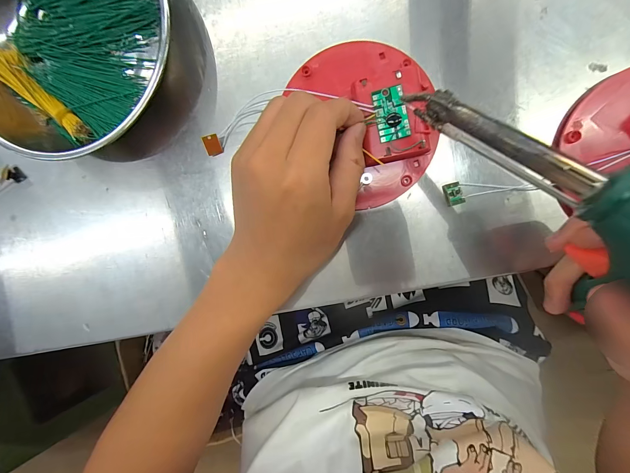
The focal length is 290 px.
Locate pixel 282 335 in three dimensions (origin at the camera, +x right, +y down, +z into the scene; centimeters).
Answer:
(-4.2, 12.8, 37.9)

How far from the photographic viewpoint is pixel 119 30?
0.25 m

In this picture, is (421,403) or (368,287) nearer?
(421,403)

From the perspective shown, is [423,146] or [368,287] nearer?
[423,146]

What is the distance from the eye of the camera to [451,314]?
1.134ft

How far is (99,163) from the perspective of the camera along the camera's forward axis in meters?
0.26

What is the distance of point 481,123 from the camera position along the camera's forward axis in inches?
5.58

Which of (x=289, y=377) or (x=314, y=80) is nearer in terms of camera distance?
(x=314, y=80)

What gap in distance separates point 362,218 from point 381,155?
0.28 m

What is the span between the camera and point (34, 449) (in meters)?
0.77

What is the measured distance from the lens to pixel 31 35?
0.25 meters

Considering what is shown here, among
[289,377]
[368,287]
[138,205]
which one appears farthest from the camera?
[368,287]

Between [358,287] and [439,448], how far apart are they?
270 millimetres

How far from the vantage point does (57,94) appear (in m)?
0.24

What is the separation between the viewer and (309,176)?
6.15 inches

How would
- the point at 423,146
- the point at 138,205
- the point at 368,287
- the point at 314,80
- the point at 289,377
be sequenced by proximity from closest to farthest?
the point at 423,146 < the point at 314,80 < the point at 138,205 < the point at 289,377 < the point at 368,287

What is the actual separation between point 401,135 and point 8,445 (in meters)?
1.08

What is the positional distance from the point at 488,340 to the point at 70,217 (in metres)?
0.46

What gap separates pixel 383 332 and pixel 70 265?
325 mm

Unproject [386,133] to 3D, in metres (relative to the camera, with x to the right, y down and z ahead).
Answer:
(0.050, -0.072, 0.206)

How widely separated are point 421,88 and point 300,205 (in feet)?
0.42

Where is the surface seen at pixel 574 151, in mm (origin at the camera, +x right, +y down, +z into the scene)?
(182, -60, 207)

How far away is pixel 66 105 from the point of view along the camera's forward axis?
0.24 meters
